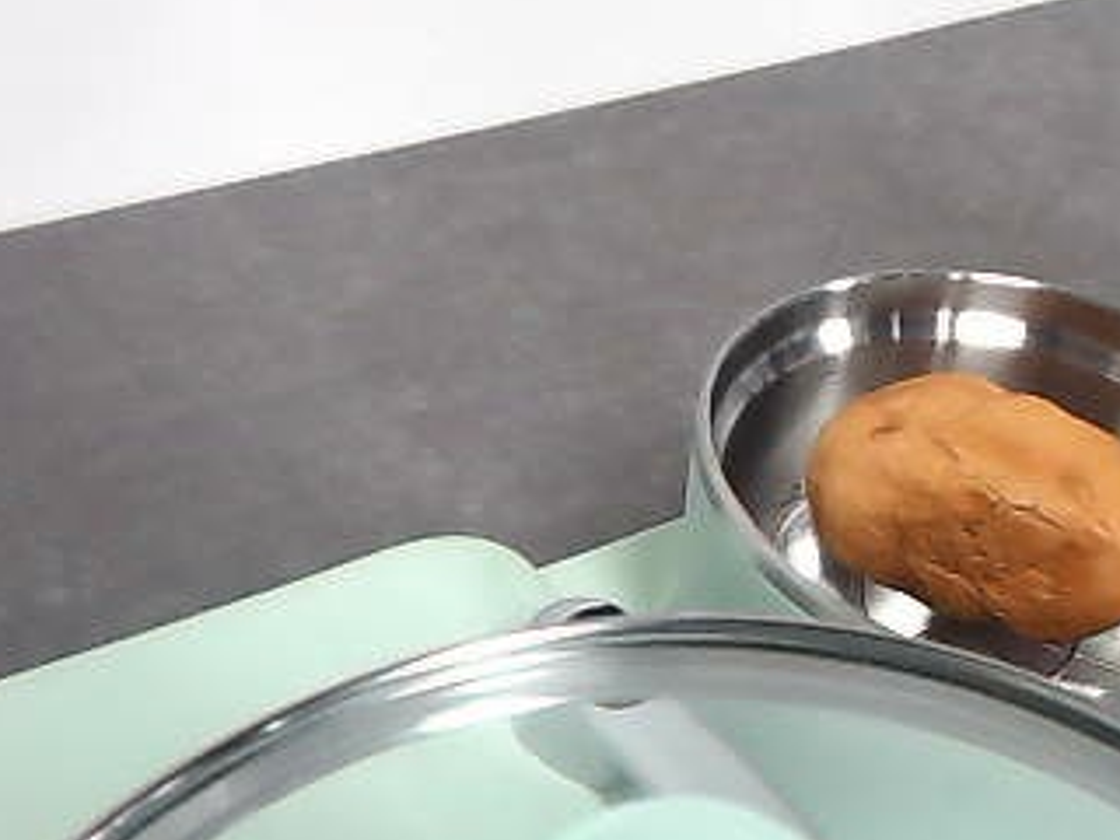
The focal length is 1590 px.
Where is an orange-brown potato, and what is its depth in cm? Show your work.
Pixel: (992, 505)
Endpoints: (950, 618), (1031, 398)
Span in pixels = √((1031 - 950)² + (618 - 398)²) = 234 px
Physical span ≈ 5.9 cm
Depth = focal length · physical span / span in pixels = 1590 · 5.9 / 234 = 40.1 cm
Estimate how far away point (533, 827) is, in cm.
35.7
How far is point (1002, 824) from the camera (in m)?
0.358
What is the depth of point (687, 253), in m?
0.689
